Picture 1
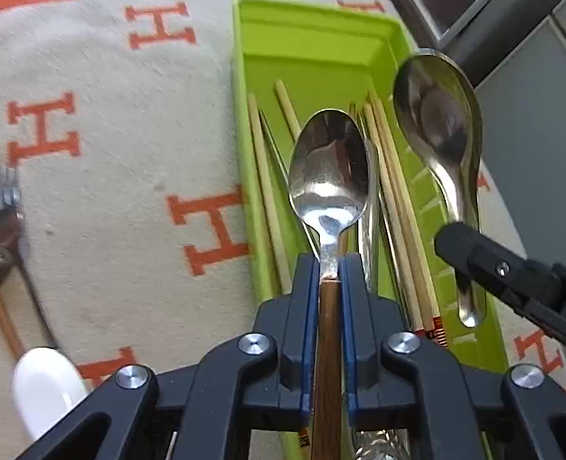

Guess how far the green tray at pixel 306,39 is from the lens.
I'd say 24.1 centimetres.
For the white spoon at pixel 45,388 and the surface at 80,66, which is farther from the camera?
The surface at 80,66.
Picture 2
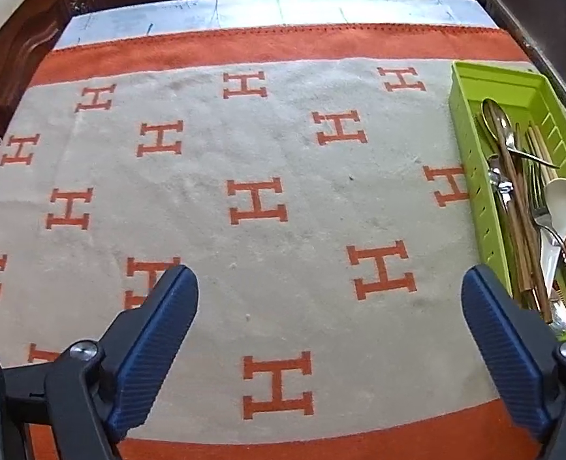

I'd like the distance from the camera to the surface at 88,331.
27.5 centimetres from the camera.
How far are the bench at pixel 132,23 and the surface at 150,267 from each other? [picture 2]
Close to 38.0 centimetres.
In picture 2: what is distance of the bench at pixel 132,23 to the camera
Maybe 48.5 centimetres.
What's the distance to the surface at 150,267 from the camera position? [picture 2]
Estimated at 30.2 centimetres.
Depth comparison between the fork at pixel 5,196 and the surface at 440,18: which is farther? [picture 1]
The surface at 440,18 is more distant.
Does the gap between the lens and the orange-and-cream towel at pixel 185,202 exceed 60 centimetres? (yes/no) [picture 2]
no
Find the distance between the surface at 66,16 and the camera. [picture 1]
22.1 centimetres, roughly.
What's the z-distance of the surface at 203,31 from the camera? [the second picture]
Around 45.9 centimetres.
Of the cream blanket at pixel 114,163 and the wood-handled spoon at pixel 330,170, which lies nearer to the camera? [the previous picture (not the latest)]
The nearer one is the wood-handled spoon.
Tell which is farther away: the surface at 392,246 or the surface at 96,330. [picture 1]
the surface at 392,246
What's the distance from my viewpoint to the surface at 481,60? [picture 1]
It's about 62.5 centimetres away.
